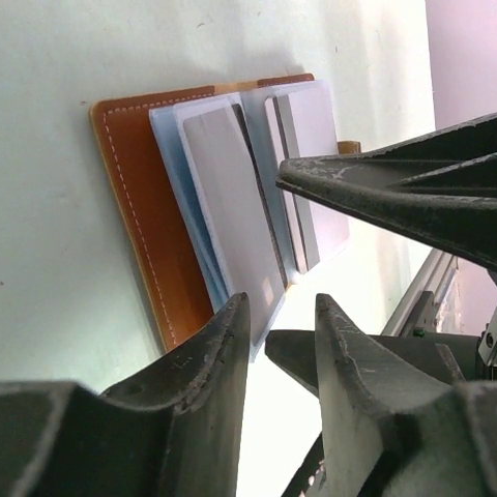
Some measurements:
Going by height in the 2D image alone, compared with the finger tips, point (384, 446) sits lower.
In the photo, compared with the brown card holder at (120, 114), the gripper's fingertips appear lower.
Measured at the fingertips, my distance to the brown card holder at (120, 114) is 0.080 m.
